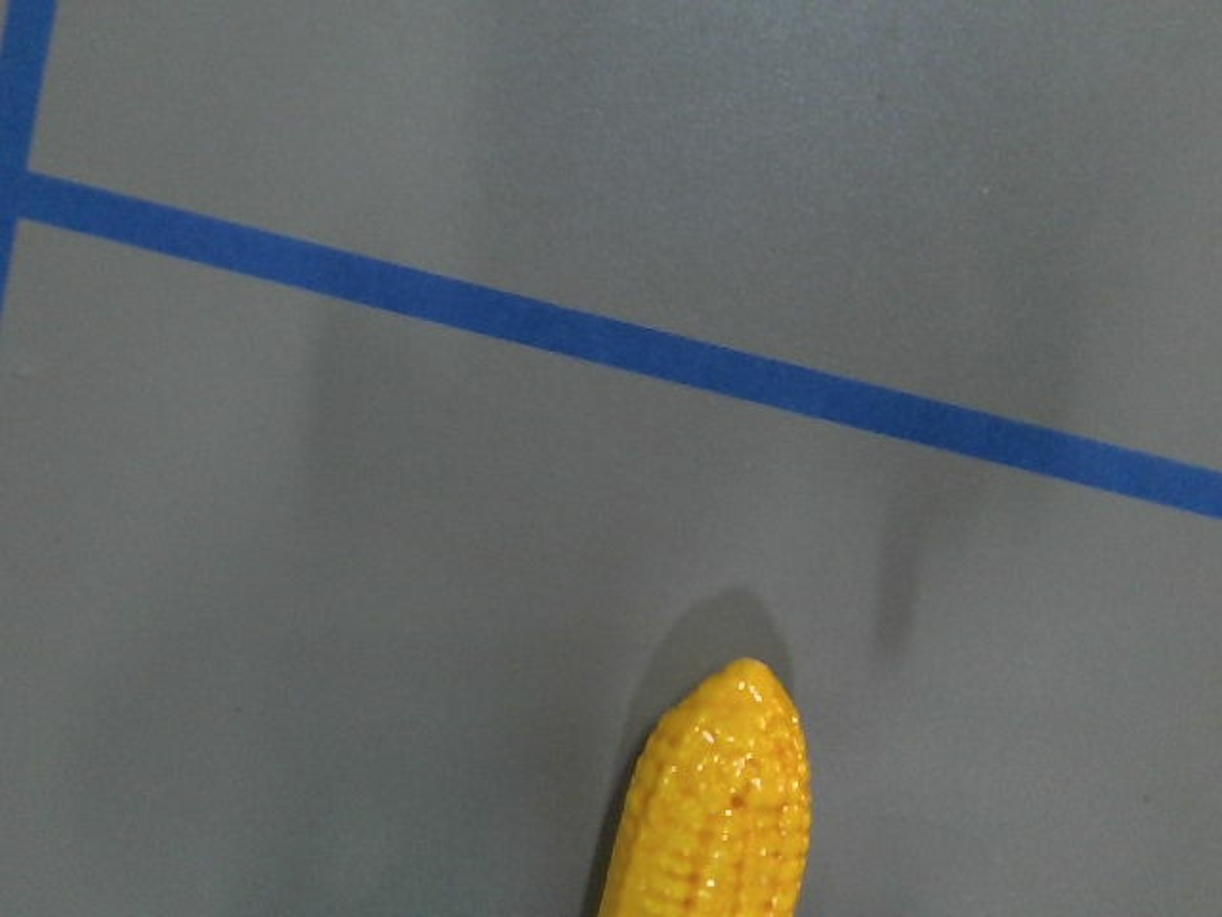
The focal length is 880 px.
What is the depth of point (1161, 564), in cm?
19.8
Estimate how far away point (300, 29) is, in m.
0.179
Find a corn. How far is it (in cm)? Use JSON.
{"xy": [715, 822], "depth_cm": 17.5}
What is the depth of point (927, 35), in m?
0.181
